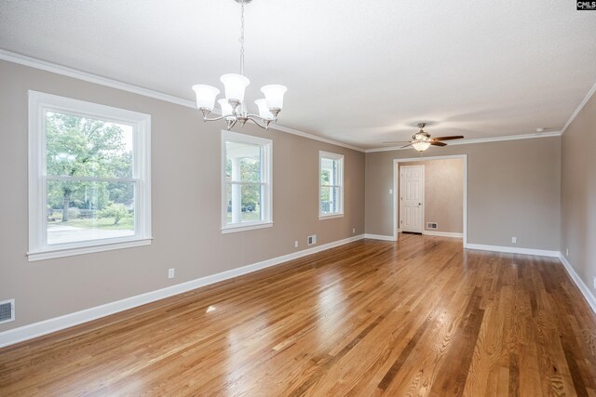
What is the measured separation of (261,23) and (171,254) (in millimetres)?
2911

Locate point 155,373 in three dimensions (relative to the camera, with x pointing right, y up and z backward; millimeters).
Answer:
(-1034, -1274, -2248)

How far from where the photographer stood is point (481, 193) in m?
6.86

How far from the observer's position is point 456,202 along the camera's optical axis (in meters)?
8.96

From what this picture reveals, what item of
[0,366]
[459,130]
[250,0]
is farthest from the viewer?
[459,130]

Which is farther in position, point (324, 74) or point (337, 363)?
point (324, 74)

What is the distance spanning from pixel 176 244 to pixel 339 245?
4.27m

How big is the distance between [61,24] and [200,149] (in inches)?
82.8

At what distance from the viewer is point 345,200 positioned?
25.1ft

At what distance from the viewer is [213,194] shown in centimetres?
438

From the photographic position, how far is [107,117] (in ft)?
10.8

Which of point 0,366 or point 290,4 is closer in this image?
point 290,4

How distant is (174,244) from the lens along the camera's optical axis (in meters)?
3.92

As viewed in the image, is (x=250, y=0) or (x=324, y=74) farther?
(x=324, y=74)

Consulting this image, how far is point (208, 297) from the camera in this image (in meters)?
3.81

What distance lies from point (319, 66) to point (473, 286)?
3.59m

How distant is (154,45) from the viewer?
8.19ft

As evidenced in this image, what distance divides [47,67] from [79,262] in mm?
1876

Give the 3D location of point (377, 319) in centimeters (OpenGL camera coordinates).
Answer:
(82, -125, -320)

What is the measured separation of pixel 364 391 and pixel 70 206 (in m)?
3.14

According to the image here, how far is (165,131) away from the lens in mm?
3805

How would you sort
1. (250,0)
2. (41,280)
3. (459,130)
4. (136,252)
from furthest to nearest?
1. (459,130)
2. (136,252)
3. (41,280)
4. (250,0)

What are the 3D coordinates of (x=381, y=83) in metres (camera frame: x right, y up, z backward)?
(0.90, 1.24, -3.32)
